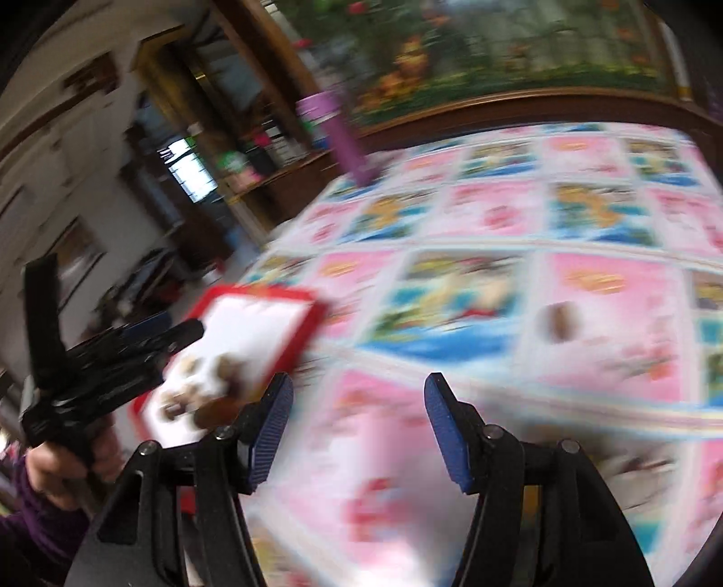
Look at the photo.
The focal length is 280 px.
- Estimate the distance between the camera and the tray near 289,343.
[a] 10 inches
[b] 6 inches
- [a] 10 inches
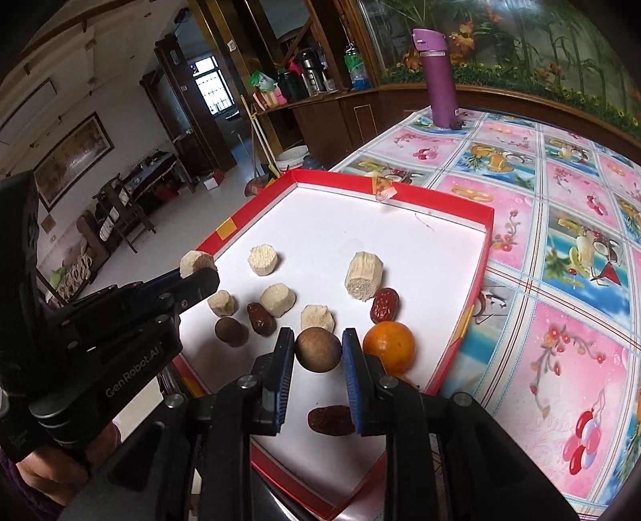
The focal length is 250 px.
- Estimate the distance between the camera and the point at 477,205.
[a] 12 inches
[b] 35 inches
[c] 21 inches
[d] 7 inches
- [d] 7 inches
